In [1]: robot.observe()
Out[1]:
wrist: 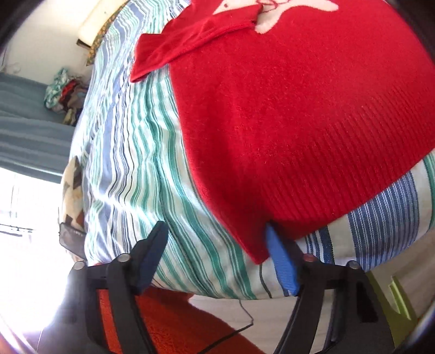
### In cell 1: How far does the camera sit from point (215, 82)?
14 centimeters.

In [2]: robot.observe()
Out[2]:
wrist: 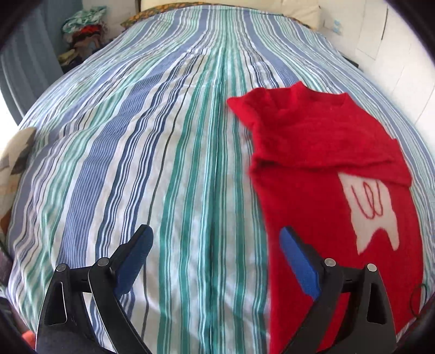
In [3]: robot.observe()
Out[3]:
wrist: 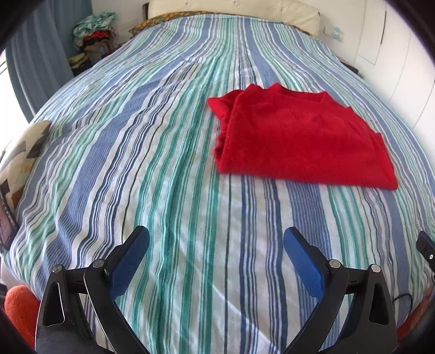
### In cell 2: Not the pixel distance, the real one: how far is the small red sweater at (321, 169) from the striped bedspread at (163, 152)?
19 centimeters.

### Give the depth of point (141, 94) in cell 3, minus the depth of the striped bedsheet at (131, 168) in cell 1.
12 centimeters.

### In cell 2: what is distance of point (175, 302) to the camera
12 centimeters.

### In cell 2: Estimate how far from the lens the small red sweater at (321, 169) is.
17 centimeters.

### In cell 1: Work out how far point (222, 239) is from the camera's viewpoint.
12 centimeters.

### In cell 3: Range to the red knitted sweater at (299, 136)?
22 centimeters.

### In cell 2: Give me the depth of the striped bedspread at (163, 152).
19 centimeters.

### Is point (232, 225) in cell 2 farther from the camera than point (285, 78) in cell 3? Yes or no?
No.

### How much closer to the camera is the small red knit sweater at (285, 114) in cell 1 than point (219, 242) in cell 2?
4 centimeters.

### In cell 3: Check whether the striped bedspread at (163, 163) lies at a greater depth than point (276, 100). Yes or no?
No.

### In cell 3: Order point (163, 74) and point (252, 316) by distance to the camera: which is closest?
Point (252, 316).

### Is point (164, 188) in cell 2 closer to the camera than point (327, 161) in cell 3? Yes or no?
Yes.

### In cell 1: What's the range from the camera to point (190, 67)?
16 centimeters.

